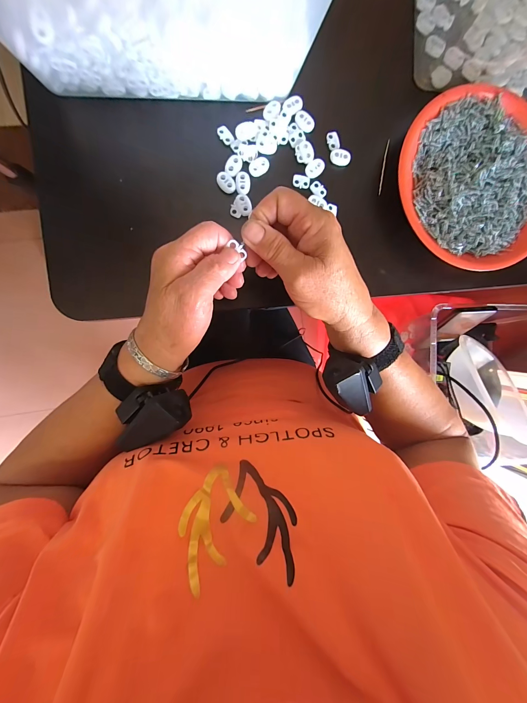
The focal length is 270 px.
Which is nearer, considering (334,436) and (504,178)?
(334,436)

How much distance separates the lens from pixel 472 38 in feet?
1.012

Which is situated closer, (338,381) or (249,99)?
(338,381)

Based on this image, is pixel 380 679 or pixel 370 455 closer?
pixel 380 679

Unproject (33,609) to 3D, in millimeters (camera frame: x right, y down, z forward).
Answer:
(-118, 132, 138)

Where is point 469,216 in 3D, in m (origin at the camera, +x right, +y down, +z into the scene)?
(0.233, -0.153, 0.303)

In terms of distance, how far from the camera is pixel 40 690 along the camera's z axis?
0.390ft

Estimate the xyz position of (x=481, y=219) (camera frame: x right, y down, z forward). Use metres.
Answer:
(0.248, -0.150, 0.304)

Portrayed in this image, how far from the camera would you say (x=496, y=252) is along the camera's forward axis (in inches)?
12.10

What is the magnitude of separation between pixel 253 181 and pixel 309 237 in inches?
5.49

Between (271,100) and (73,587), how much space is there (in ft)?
1.433

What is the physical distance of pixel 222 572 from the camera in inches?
6.31

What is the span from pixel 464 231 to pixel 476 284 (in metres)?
0.072

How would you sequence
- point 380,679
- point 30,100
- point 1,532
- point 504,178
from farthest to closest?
point 504,178 > point 30,100 > point 1,532 > point 380,679

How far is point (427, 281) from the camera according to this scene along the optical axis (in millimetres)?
326

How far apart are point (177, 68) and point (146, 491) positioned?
0.358 m

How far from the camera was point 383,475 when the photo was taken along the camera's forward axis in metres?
0.190

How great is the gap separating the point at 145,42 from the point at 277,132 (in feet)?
0.435

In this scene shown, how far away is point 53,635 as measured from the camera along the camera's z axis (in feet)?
0.434

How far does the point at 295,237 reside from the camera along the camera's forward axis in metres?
0.212

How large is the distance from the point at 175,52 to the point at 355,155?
0.232m

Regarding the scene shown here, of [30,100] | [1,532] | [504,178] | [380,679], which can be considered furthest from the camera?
[504,178]

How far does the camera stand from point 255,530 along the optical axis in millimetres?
167
